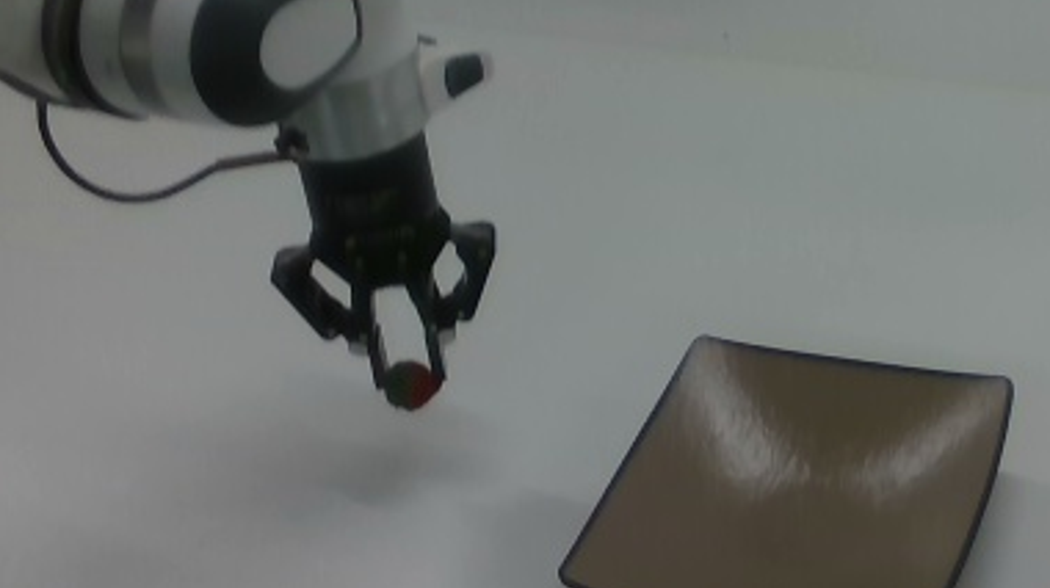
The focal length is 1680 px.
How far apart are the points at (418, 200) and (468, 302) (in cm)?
8.3
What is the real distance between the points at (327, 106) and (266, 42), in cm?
10.3
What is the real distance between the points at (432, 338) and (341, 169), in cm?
14.0
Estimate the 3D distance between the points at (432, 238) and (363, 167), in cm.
7.3
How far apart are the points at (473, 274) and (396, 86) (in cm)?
14.2
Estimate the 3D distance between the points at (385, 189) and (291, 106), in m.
0.120
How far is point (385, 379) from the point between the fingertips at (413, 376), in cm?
1.8
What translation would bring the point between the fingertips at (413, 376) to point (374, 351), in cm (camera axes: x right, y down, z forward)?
-2.0, -1.9, -2.5
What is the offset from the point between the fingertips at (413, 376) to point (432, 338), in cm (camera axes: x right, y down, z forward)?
1.6, -2.7, -2.6
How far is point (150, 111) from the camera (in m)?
0.845
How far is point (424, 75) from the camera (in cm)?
95.1
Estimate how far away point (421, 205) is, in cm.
97.8
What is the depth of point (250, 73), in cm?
81.6
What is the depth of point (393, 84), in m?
0.929
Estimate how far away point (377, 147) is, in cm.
93.5
